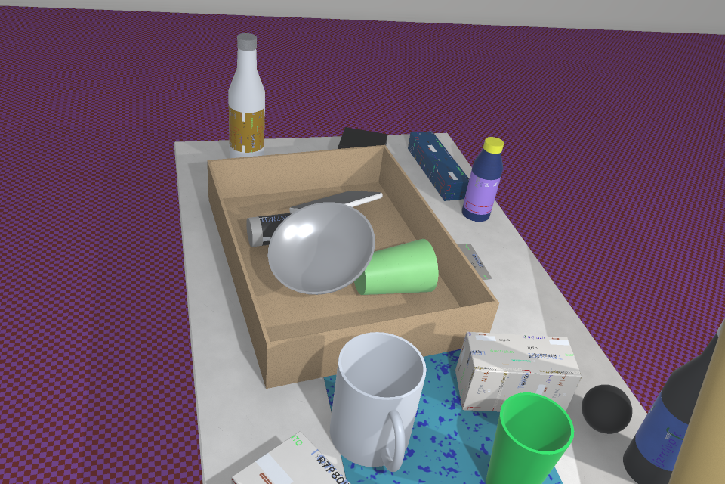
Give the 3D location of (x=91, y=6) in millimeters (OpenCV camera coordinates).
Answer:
(-1340, -1164, 3272)

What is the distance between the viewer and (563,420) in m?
0.667

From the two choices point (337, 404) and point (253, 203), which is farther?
point (253, 203)

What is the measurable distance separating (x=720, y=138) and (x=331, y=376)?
2.699 meters

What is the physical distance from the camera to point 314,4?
11.403 feet

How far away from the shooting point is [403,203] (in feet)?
3.524

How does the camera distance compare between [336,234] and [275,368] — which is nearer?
[275,368]

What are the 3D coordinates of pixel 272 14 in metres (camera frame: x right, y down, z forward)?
(-0.473, -1.191, 3.468)

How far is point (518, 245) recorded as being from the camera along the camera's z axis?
3.515ft

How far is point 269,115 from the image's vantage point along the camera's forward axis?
2.612 metres

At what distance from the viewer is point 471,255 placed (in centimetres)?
103.3

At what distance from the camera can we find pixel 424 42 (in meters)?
3.414

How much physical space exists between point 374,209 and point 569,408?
450mm

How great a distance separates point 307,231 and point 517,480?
43.2 cm

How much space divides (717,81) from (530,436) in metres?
3.361

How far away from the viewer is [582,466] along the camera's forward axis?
750 mm

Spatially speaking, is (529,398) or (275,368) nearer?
(529,398)
